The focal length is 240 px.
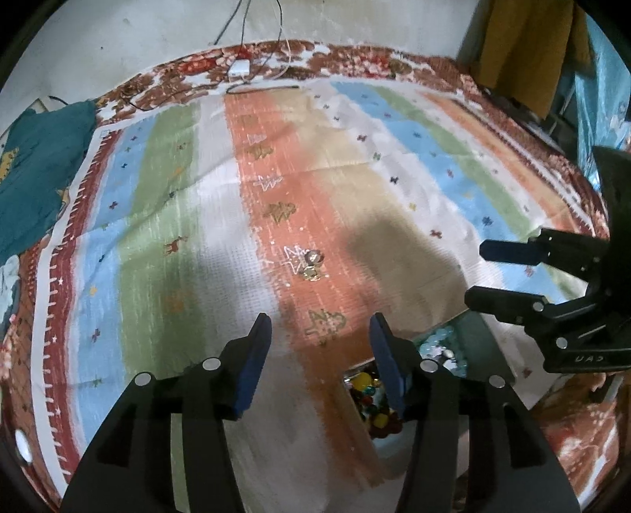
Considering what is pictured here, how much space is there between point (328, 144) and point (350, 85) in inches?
14.96

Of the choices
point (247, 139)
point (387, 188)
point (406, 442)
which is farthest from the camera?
point (247, 139)

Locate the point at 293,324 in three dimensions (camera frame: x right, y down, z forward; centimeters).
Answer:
(-2.6, 6.2, 22.9)

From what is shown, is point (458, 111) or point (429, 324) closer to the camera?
point (429, 324)

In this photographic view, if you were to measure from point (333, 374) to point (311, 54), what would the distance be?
0.965 meters

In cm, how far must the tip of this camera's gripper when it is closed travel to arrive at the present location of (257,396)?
11.6

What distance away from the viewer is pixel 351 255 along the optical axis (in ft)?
0.915

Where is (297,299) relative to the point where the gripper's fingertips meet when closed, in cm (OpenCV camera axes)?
(-2.2, 0.5, 11.2)

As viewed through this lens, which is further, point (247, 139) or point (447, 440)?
point (247, 139)

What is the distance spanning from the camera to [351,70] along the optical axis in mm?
655

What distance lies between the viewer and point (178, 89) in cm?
50.7

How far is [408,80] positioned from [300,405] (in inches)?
41.71

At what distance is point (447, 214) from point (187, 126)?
53.0cm

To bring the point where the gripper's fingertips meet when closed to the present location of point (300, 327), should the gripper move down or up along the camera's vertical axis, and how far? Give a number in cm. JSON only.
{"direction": "down", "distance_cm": 3.0}

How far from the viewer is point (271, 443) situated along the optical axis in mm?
161

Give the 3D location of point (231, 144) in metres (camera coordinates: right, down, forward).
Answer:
(-0.157, -0.206, 0.375)

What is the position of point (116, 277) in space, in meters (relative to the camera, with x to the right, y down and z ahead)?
(-0.257, 0.021, 0.226)

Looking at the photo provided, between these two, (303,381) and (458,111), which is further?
(458,111)

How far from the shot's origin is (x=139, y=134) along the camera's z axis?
0.394 m

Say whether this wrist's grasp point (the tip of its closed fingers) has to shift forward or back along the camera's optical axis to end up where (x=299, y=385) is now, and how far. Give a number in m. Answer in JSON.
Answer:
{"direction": "forward", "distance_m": 0.068}

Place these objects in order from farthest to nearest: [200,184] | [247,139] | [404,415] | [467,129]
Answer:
[467,129]
[247,139]
[200,184]
[404,415]

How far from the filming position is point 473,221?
334 mm

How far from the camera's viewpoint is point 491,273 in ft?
0.913

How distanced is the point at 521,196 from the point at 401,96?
461 mm

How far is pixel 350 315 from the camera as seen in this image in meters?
0.240

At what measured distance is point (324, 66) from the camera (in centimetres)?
63.7

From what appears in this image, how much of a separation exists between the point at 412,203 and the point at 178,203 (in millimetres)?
335
